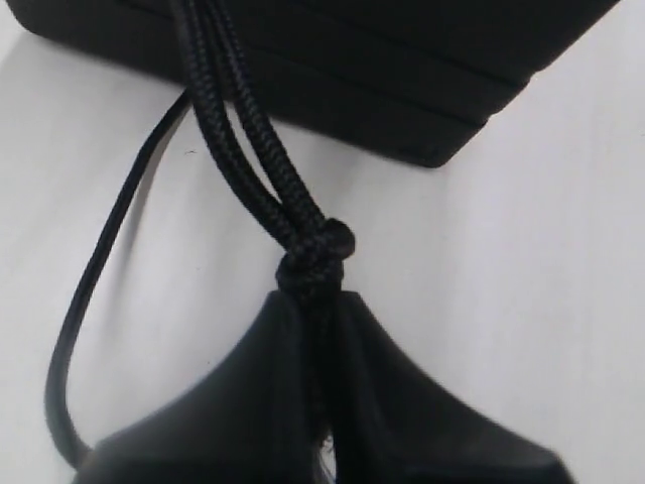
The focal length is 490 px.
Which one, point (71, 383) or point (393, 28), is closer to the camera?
point (393, 28)

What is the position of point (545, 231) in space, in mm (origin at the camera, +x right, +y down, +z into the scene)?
(147, 8, 325)

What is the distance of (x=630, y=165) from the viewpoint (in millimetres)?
352

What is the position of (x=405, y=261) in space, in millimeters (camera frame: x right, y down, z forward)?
(52, 26, 304)

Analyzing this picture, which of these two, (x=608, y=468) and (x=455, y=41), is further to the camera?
(x=608, y=468)

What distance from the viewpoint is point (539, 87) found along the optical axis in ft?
1.19

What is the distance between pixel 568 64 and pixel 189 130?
28.1 centimetres

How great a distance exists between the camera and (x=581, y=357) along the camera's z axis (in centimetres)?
30.1

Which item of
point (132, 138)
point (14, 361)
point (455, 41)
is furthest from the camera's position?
point (132, 138)

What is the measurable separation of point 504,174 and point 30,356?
0.987ft

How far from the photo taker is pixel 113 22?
0.875ft

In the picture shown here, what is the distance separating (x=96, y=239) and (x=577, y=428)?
29.5 cm

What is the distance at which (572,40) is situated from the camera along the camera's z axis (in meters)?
0.20

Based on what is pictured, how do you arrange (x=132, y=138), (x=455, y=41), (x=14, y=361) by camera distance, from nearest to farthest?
(x=455, y=41) < (x=14, y=361) < (x=132, y=138)

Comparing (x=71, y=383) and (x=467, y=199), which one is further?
(x=467, y=199)

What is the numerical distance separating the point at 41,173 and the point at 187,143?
0.276 feet

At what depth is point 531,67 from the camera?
0.704 feet

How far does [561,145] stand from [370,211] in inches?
5.88

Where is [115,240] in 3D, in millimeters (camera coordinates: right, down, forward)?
(-117, 12, 285)

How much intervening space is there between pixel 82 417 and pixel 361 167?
210mm

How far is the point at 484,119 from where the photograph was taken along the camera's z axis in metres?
0.26

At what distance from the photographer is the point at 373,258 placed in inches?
11.89

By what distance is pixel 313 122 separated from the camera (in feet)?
1.01
